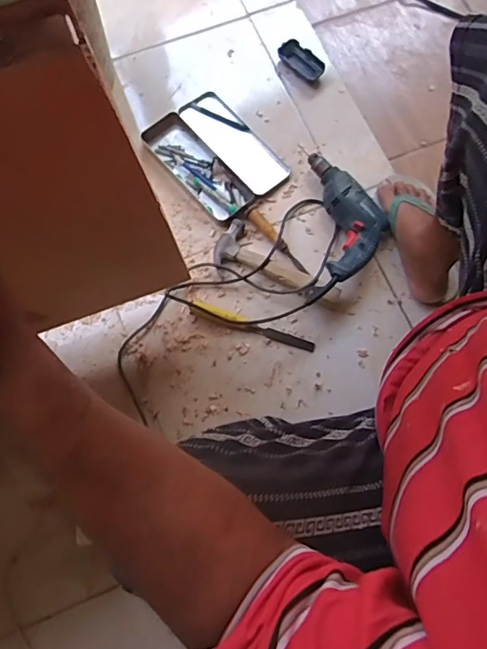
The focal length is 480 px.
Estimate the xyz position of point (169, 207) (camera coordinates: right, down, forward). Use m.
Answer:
(-0.149, -0.237, 0.968)

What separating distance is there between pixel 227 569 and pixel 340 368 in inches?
23.96

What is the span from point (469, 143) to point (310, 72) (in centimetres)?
62.4

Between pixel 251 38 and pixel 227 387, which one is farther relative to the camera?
pixel 251 38

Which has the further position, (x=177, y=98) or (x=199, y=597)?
(x=177, y=98)

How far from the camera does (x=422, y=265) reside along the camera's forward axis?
833 mm

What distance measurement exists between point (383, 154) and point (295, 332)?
1.425 ft

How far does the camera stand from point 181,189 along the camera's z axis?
97.5 cm

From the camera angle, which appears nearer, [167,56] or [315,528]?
[315,528]

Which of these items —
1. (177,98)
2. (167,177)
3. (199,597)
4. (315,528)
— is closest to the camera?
(199,597)

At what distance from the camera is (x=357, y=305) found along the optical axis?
91.0 centimetres

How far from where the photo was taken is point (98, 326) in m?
0.893

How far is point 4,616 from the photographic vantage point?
80.4 cm

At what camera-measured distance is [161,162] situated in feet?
3.169

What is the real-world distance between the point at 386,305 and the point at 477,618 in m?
0.735

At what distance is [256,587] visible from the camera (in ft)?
1.006

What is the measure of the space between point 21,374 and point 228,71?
3.248 feet

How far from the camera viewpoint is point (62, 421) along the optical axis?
0.280m

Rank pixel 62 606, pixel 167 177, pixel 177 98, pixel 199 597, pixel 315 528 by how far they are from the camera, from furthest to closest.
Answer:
pixel 177 98, pixel 167 177, pixel 62 606, pixel 315 528, pixel 199 597

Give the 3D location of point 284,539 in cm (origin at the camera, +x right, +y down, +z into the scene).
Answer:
(2.9, 15.3, 34.1)

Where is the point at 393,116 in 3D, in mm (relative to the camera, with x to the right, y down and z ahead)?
(335, -462, 1065)

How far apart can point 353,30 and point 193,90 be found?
1.368ft

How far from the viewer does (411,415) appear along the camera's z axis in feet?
1.371
